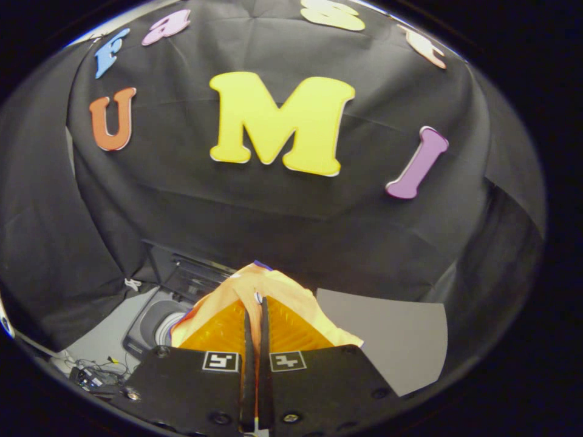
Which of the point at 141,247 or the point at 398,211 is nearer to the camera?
the point at 398,211

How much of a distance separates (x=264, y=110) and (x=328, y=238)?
0.49m

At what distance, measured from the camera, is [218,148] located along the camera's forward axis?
1.577 feet

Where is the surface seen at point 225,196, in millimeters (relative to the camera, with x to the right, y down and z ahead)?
(-207, -79, 587)

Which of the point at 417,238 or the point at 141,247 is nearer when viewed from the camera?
the point at 417,238

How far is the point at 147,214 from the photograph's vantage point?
0.68 meters

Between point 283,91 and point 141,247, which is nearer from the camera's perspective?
point 283,91

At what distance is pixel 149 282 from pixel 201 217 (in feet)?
2.92

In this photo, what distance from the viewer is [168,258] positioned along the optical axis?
0.37 m

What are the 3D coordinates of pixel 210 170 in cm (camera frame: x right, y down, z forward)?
(-23.6, -16.7, 53.0)

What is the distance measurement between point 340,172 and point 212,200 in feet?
1.34

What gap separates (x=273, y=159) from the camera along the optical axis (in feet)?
1.62

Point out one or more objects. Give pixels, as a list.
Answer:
- orange garment [284, 292]

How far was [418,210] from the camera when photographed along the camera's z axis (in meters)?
0.54

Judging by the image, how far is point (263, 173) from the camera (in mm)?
527

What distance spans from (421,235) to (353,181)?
354mm

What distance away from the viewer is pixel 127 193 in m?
0.61

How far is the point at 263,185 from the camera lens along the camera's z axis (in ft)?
1.80
